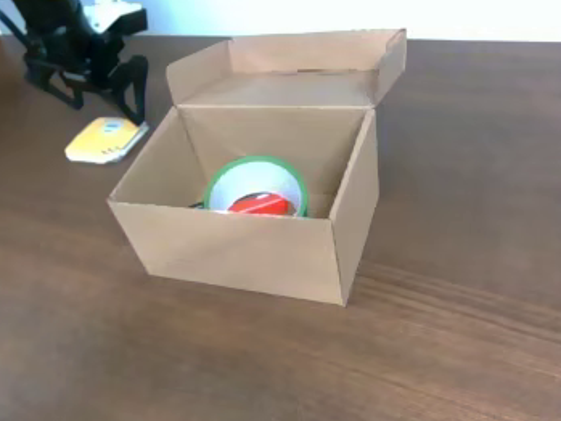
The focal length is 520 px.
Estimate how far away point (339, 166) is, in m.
0.483
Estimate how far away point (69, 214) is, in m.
0.600
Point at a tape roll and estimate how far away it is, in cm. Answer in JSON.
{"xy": [254, 175], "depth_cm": 46.8}
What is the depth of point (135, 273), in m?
0.511
